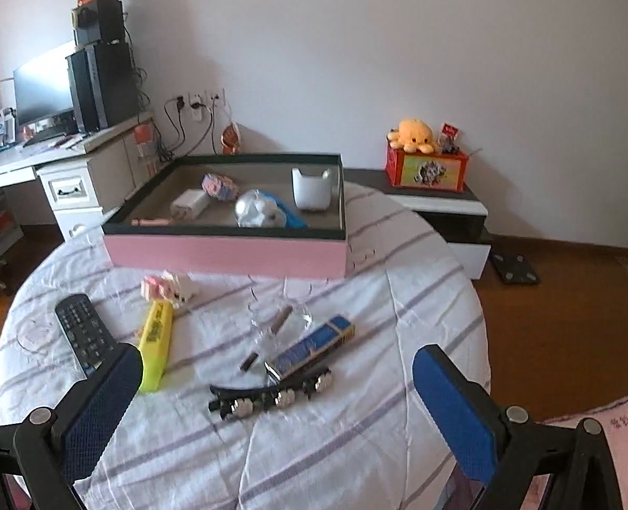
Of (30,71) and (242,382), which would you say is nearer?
(242,382)

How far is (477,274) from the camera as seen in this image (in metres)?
1.294

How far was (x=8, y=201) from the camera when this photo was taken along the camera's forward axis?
5.037 feet

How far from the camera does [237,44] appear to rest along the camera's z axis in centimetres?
113.6

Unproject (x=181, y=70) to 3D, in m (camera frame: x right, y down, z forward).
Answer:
(-0.569, -0.834, 1.189)

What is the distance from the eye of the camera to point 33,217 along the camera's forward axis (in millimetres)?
1677

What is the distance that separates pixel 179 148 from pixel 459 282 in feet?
4.718

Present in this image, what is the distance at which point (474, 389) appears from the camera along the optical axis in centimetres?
7.9

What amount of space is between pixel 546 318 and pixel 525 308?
12.5 centimetres

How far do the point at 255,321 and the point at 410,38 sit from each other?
1.359 m

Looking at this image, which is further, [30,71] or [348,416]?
[30,71]

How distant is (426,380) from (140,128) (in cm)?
132.2

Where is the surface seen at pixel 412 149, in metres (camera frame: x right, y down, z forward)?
(0.393, -0.407, 1.181)

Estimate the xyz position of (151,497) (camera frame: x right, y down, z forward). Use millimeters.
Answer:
(-96, 154, 142)

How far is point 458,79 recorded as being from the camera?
118.7 centimetres

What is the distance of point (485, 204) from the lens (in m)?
1.519

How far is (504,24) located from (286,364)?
64.78 inches

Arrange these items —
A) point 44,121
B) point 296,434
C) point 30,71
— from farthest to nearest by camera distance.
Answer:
point 44,121 → point 30,71 → point 296,434

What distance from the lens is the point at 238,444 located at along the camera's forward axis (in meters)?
0.184

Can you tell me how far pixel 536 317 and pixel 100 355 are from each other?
155.8 centimetres

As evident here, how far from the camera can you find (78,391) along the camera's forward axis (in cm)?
6.6

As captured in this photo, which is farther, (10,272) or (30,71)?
(10,272)

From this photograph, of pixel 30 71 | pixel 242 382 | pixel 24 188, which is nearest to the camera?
pixel 242 382
